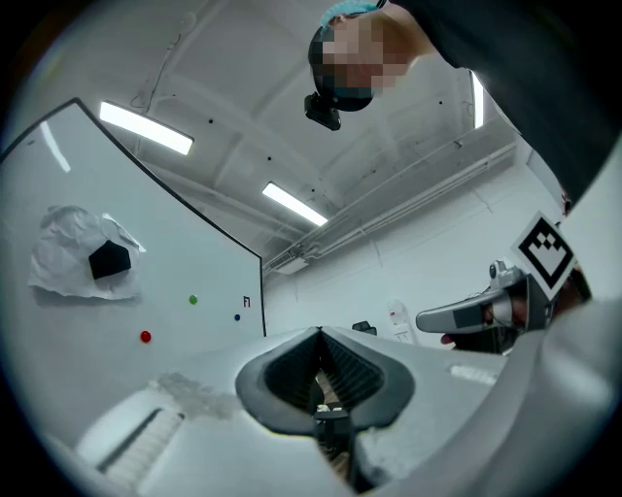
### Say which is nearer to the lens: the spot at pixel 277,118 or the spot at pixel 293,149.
spot at pixel 277,118

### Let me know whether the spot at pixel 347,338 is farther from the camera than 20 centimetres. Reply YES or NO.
NO.

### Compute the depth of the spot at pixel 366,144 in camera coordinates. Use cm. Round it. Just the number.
224

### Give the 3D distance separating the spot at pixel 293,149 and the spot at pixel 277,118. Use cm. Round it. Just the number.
55

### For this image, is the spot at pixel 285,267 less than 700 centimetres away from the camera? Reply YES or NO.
YES.

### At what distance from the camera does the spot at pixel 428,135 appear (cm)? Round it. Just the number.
204

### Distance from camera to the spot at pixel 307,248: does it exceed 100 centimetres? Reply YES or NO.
YES.

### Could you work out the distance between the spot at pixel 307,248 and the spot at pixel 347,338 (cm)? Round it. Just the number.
361

